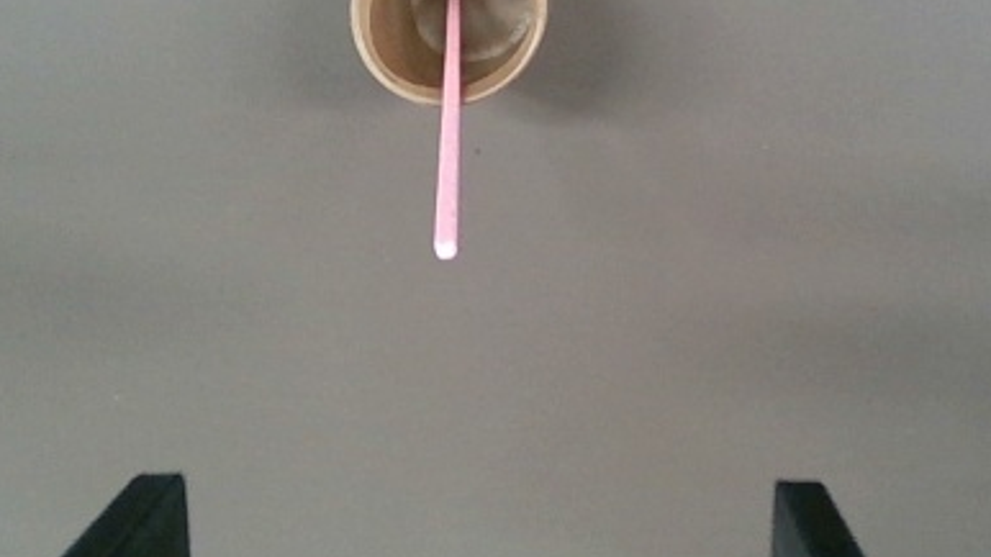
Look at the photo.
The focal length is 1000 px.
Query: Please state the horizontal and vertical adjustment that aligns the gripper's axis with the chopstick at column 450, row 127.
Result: Go 29mm left and 39mm up.
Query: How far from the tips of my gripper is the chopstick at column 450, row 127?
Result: Looks like 240mm.
